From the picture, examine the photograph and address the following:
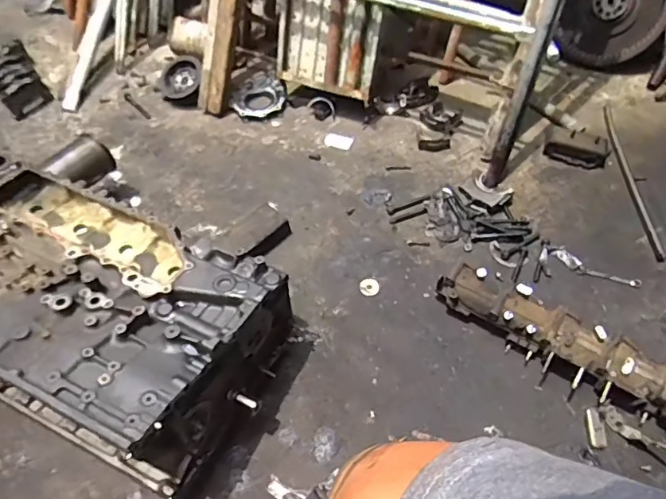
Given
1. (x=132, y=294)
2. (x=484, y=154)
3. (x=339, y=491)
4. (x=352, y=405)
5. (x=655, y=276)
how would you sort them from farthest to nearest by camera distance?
(x=484, y=154) → (x=655, y=276) → (x=352, y=405) → (x=132, y=294) → (x=339, y=491)

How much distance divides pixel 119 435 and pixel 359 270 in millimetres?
871

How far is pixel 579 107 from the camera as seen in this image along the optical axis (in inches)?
79.30

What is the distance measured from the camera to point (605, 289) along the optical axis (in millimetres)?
1494

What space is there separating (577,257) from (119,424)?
1356 mm

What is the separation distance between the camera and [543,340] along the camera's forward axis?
1.325 m

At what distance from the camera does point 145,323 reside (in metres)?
1.123

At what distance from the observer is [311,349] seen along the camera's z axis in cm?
144.9

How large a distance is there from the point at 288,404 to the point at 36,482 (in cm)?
63.2

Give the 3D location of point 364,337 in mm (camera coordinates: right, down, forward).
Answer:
(94, 259, 1456)

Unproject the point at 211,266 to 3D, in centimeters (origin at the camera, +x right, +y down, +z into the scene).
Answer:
(-29.2, 4.6, 126.0)

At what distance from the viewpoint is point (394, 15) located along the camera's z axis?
2.298m

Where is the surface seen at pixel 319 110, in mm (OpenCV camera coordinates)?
(-44, -526, 1999)

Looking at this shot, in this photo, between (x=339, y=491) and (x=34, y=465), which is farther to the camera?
(x=34, y=465)

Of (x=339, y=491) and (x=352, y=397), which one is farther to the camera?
(x=352, y=397)

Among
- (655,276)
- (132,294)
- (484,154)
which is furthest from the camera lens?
(484,154)

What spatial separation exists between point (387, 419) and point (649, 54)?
1.841 m

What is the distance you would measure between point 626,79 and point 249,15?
62.95 inches

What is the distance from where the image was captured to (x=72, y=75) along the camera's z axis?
2.136m

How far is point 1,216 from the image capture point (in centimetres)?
135.3

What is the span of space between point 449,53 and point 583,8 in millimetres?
610

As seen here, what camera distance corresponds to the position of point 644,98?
1997mm

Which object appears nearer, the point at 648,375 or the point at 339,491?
the point at 339,491
